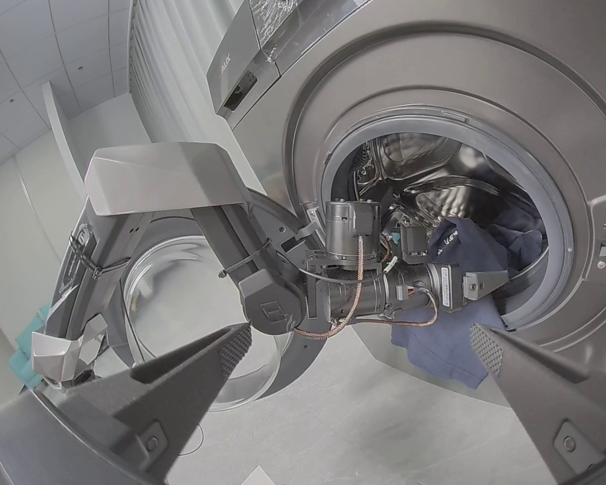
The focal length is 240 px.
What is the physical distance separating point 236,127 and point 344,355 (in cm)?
73.3

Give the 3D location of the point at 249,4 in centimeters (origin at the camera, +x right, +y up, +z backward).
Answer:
(-8.2, 27.8, -20.5)

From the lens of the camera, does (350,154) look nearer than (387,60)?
No

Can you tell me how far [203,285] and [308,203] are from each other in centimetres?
22.1

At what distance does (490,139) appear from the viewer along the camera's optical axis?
0.132m

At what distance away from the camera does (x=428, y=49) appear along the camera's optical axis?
0.124 m

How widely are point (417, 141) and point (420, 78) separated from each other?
36.7cm

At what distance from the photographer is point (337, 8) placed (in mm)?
141

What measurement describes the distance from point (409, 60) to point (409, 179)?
0.437 meters

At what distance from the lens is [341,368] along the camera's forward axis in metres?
0.732

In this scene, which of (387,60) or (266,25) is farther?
(266,25)

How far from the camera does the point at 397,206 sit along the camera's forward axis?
0.608 m

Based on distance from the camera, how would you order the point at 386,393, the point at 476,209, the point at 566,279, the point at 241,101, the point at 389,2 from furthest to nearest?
the point at 386,393
the point at 476,209
the point at 241,101
the point at 566,279
the point at 389,2

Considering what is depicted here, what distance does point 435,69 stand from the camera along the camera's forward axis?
0.132 m

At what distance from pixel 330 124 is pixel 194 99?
1791 mm

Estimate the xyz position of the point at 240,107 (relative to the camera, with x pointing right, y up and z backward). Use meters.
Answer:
(-0.105, 0.206, -0.341)

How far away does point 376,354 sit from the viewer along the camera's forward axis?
2.095 feet

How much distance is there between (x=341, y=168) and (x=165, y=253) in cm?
30.1

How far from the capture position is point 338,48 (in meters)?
0.170

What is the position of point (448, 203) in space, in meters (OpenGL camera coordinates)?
(0.346, 0.087, -0.496)

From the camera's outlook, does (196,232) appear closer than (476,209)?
Yes

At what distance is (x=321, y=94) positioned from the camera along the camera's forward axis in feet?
0.757

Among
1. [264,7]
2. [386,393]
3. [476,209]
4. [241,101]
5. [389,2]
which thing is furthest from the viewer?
[386,393]
